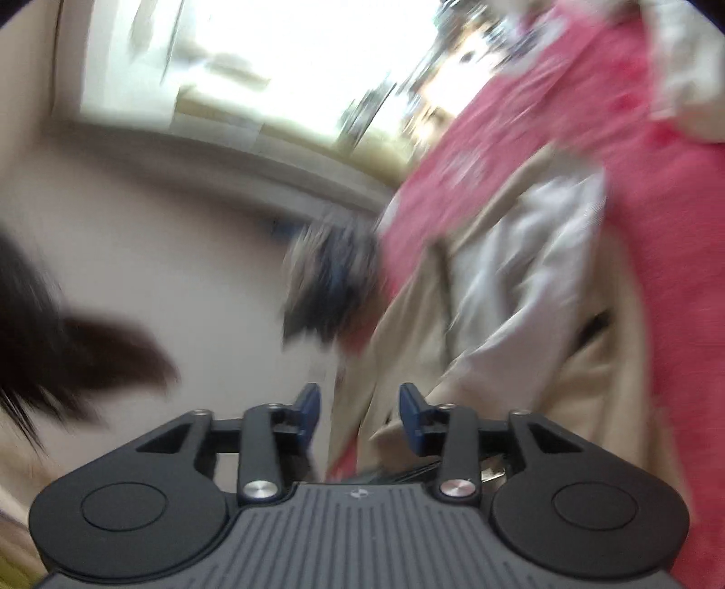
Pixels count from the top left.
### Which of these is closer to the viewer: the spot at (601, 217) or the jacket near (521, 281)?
The spot at (601, 217) is the nearer one.

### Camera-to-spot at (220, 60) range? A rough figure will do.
Close to 185 centimeters.

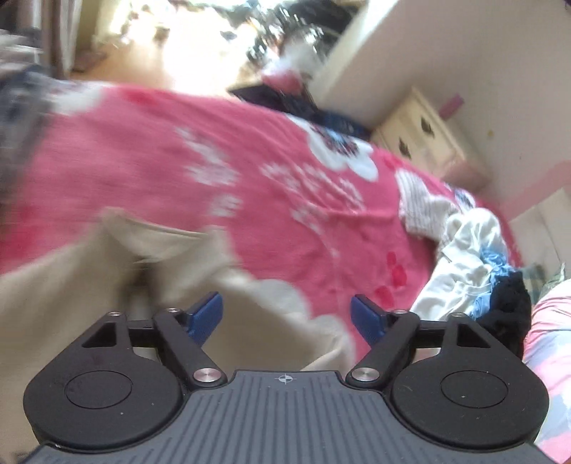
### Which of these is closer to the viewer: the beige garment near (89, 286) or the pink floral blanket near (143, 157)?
The beige garment is the nearer one.

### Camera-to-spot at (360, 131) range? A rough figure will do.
Close to 147 centimeters.

